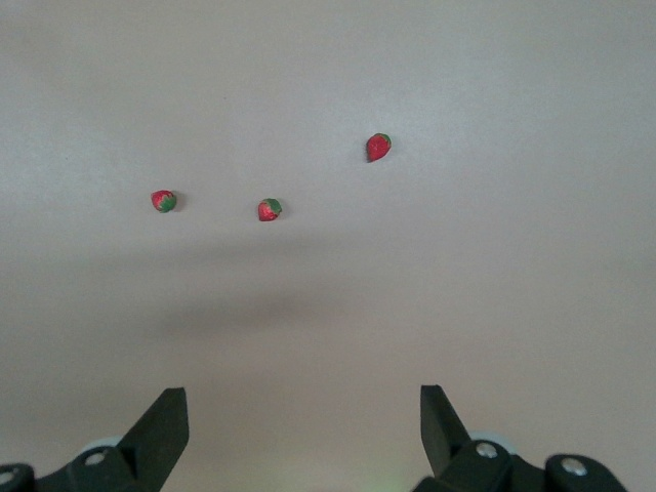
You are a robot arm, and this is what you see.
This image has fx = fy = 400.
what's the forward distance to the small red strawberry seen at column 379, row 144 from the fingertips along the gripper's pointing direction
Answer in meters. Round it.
0.40 m

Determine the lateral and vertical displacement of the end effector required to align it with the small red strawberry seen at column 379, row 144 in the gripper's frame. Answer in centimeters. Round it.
right 8 cm; up 16 cm

